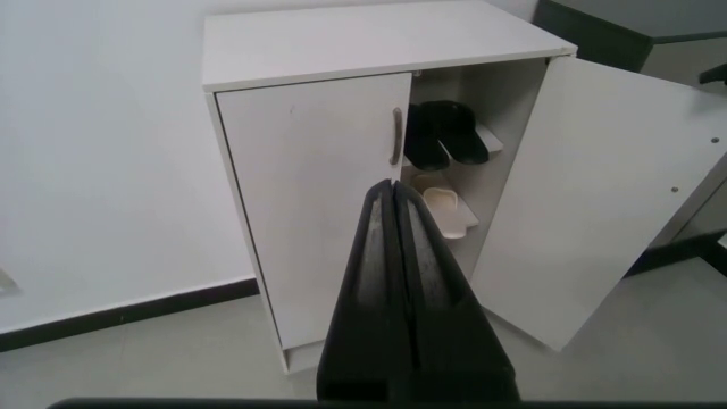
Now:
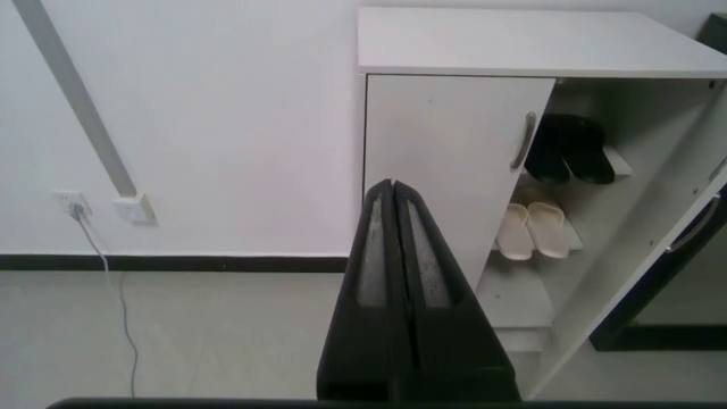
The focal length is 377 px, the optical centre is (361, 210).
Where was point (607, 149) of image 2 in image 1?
[479, 129]
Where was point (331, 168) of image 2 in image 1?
[218, 190]
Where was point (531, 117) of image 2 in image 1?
[397, 113]
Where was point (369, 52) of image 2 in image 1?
[218, 68]
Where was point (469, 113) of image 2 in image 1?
[335, 117]
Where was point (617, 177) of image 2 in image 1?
[491, 155]
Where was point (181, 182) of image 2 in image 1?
[39, 237]
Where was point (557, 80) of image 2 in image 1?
[413, 73]
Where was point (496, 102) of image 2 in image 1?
[360, 103]
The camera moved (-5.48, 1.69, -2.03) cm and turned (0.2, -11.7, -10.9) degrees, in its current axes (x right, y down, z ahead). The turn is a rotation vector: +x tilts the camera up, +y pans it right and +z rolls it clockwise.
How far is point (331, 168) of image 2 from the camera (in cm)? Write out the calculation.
Match in image 1: (218, 190)
Lens distortion: small
With the camera's turn undone = (218, 190) rotated by (-0.2, 11.7, 10.9) degrees = (306, 174)
Shift in x = 306 − 331 = -25 px
Pixels from centre = 306 − 361 = -55 px
Depth = (focal length × move right − pixels from centre × move ahead) ÷ shift = (377 × (-5.48) − (-55) × (-2.03)) ÷ (-25) = (-2065.96 − 111.65) ÷ (-25) = -2177.61 ÷ (-25) = 87.1 cm
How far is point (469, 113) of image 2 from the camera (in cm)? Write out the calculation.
Match in image 1: (335, 117)
Lens distortion: small
With the camera's turn undone = (335, 117) rotated by (-0.2, 11.7, 10.9) degrees = (430, 121)
Shift in x = 430 − 469 = -39 px
Pixels from centre = 430 − 361 = 69 px
Depth = (focal length × move right − pixels from centre × move ahead) ÷ shift = (377 × (-5.48) − 69 × (-2.03)) ÷ (-39) = (-2065.96 − (-140.07)) ÷ (-39) = -1925.89 ÷ (-39) = 49.4 cm
